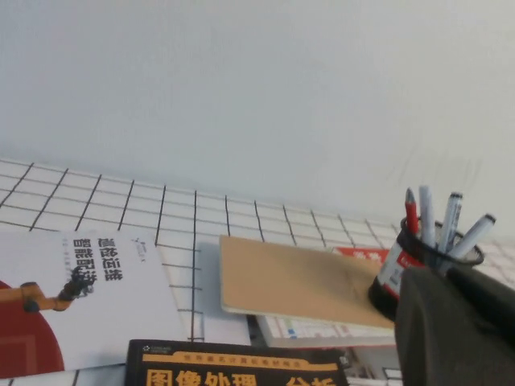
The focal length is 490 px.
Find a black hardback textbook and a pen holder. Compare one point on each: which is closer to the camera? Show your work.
Black hardback textbook: pixel (156, 362), depth ≈ 40.5 cm
Pen holder: pixel (408, 251), depth ≈ 52.2 cm
Compare the depths: 40.5 < 52.2
Closer: black hardback textbook
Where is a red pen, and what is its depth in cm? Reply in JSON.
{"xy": [410, 204], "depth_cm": 52.8}
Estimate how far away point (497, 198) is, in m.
0.802
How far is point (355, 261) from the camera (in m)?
0.648
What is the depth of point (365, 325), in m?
0.529
